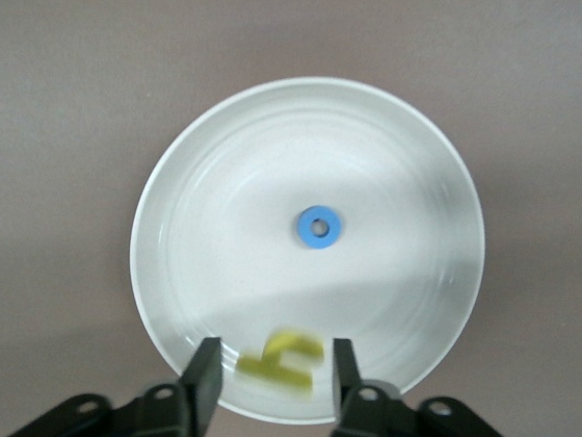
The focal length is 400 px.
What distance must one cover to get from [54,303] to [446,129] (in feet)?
0.85

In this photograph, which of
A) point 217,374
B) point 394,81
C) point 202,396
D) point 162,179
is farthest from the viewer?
point 394,81

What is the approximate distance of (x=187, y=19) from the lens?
22.1cm

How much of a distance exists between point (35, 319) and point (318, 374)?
175 millimetres

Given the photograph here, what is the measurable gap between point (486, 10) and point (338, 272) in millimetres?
179

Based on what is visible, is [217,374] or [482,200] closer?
[217,374]

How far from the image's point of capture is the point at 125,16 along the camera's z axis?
21.9cm

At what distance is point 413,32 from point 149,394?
0.740 ft

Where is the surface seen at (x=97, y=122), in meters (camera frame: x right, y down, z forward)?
(-0.108, -0.054, 0.227)

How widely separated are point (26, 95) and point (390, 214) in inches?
8.50

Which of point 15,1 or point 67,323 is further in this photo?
point 67,323

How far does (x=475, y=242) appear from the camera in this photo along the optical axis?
23.1 centimetres

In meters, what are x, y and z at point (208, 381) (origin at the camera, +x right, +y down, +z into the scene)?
(-0.029, 0.057, 0.142)

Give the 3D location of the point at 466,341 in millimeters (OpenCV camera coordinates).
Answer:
(118, 83, 267)

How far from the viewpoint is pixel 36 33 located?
217 mm

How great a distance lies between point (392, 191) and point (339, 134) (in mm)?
47

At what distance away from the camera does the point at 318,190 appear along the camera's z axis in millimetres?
237

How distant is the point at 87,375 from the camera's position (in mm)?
252

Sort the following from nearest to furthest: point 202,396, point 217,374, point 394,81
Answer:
point 202,396 < point 217,374 < point 394,81

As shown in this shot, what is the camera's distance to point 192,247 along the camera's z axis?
0.770 feet

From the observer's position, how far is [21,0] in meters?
0.21

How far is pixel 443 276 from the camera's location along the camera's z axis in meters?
0.24

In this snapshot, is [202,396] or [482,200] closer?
[202,396]
